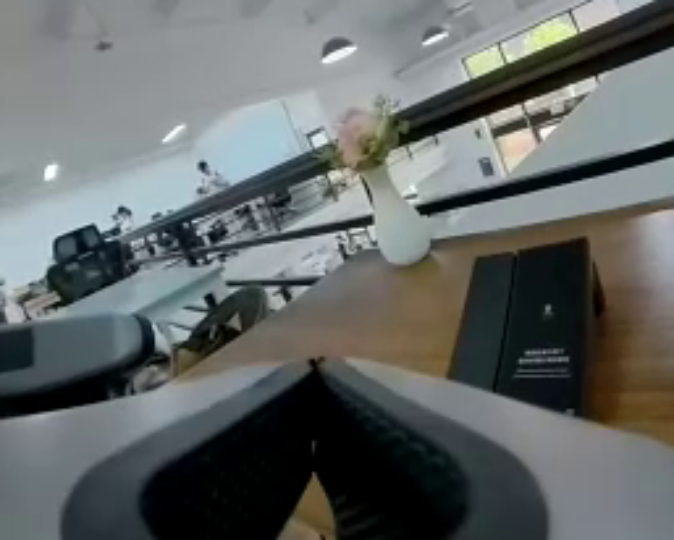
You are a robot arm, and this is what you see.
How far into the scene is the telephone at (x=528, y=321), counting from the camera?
0.374 meters

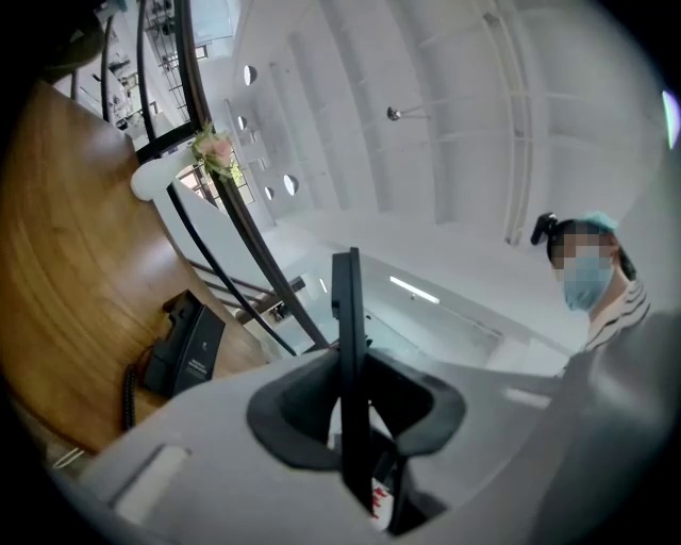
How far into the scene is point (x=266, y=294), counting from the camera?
2.324 meters

